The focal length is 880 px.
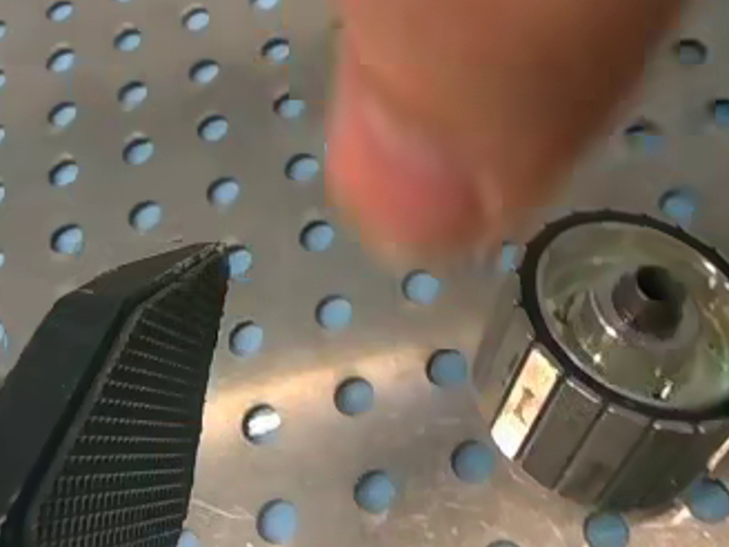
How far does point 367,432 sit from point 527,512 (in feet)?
0.091

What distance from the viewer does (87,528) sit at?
0.232 feet

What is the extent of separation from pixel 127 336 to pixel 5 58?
14.9 centimetres

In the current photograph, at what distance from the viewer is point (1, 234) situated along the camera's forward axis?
178mm

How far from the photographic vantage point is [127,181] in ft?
0.584

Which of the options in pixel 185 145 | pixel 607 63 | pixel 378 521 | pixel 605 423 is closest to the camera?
pixel 607 63

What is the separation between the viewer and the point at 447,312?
0.151 m

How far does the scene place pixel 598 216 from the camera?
13.0 centimetres

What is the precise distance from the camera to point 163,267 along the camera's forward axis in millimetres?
92

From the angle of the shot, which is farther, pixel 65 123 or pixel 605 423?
pixel 65 123

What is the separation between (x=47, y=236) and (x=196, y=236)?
31mm

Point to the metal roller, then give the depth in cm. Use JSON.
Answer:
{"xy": [630, 392], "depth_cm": 11.5}

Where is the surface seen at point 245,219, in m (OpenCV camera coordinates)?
(-0.022, -0.010, 0.168)

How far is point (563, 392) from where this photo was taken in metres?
0.118

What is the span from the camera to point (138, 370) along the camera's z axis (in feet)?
0.260

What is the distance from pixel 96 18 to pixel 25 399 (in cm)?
15.2

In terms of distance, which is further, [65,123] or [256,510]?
[65,123]

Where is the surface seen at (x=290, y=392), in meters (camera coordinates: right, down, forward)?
(-0.012, 0.019, 0.150)
